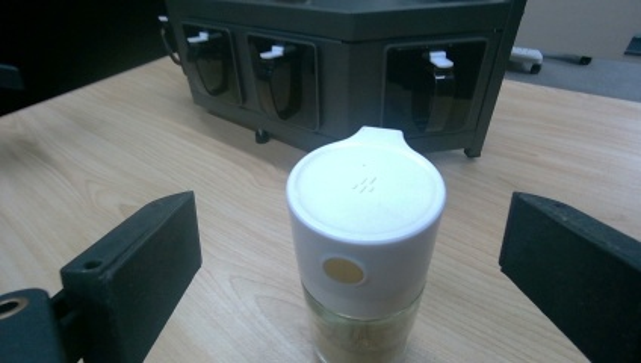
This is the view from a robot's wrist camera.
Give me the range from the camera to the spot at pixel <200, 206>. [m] 0.326 metres
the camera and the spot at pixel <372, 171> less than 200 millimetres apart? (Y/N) Y
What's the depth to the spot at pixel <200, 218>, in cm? 31.3 centimetres
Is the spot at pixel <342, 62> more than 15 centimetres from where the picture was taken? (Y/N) Y
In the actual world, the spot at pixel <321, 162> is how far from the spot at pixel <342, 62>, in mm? 150 millimetres
